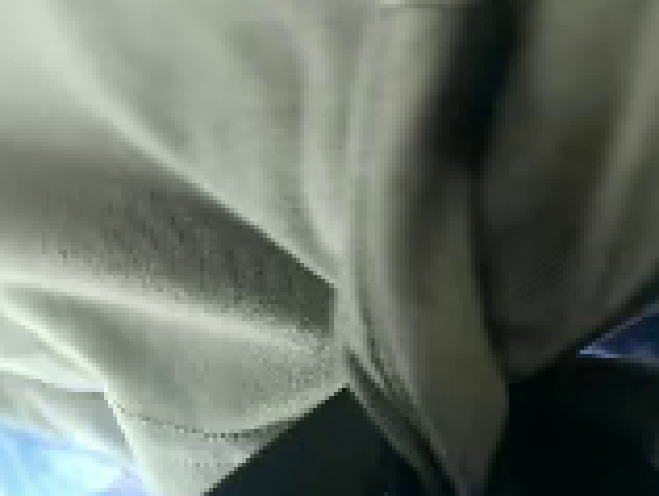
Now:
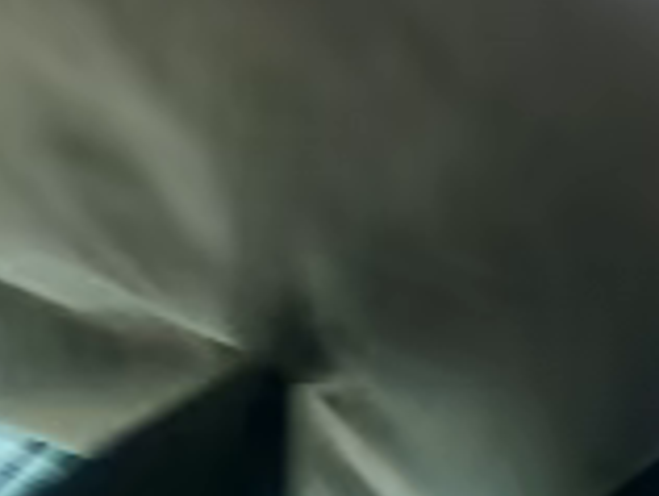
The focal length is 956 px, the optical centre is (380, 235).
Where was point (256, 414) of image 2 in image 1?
on the gripper
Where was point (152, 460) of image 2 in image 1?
on the gripper
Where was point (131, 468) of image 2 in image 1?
on the gripper
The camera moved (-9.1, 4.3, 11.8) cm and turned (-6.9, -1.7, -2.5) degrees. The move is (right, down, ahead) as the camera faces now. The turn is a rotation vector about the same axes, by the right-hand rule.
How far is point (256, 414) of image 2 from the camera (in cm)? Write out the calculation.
In image 1: it moves with the camera, so can't triangulate
Depth by eye ~ 13.8 cm
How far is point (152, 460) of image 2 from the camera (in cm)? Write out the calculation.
In image 1: it moves with the camera, so can't triangulate
Depth by eye ~ 11.5 cm
